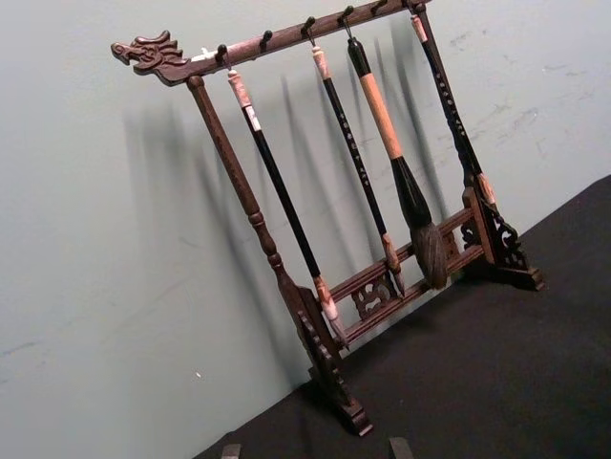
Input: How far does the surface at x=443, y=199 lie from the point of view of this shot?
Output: The surface at x=443, y=199 sits 0.440 m from the camera.
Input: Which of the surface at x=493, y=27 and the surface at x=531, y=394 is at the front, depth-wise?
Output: The nearer to the camera, of the surface at x=493, y=27 and the surface at x=531, y=394, is the surface at x=531, y=394.
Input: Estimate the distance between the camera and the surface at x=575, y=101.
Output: The surface at x=575, y=101 has a depth from the camera of 0.477 m.
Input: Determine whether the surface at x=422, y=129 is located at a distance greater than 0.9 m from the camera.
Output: no
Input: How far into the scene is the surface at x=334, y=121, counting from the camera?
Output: The surface at x=334, y=121 has a depth from the camera of 0.386 m.
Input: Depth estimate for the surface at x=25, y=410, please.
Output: The camera's distance to the surface at x=25, y=410 comes out to 0.350 m.
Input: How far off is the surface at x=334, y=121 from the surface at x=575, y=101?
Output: Going straight from the surface at x=575, y=101 to the surface at x=334, y=121 covers 0.332 m.
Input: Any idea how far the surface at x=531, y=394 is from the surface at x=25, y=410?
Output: The vector from the surface at x=531, y=394 to the surface at x=25, y=410 has a length of 0.425 m.
